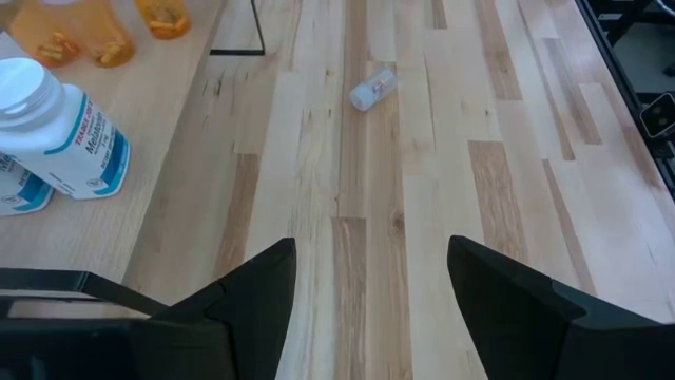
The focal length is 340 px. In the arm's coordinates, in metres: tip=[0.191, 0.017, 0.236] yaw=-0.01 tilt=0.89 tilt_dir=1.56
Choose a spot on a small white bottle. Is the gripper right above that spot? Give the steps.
Small white bottle: pixel (375, 88)
Where the gripper would land: (351, 351)
Offset right in the picture ~ 0.037 m
Offset up in the picture ~ 0.323 m
Picture right, in the arm's axes = (cos(yaw), sin(yaw)) = (cos(-0.01), sin(-0.01)) = (1.000, -0.010)
Picture up, in the arm's axes = (-sin(yaw), cos(yaw)) = (0.010, 1.000)
Move = offset right * picture right + offset up * picture up = 0.037 * (1.000, -0.010) + 0.323 * (0.010, 1.000) = (0.040, 0.323) m
Target = tip + move = (0.191, 0.017) + (0.040, 0.323) = (0.231, 0.340) m
Distance to move = sqrt(0.040**2 + 0.323**2) = 0.325 m
Lined up (within 0.02 m)? 0.325 >= 0.02, so no
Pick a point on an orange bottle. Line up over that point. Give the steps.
Orange bottle: pixel (165, 15)
Where the gripper would land: (351, 351)
Offset right in the picture ~ -0.167 m
Offset up in the picture ~ 0.249 m
Picture right, in the arm's axes = (cos(yaw), sin(yaw)) = (cos(-0.01), sin(-0.01)) = (1.000, -0.010)
Picture up, in the arm's axes = (-sin(yaw), cos(yaw)) = (0.010, 1.000)
Move = offset right * picture right + offset up * picture up = -0.167 * (1.000, -0.010) + 0.249 * (0.010, 1.000) = (-0.165, 0.251) m
Target = tip + move = (0.191, 0.017) + (-0.165, 0.251) = (0.026, 0.268) m
Distance to move = sqrt((-0.165)**2 + 0.251**2) = 0.300 m
Already lined up (within 0.02 m)? 0.300 >= 0.02, so no
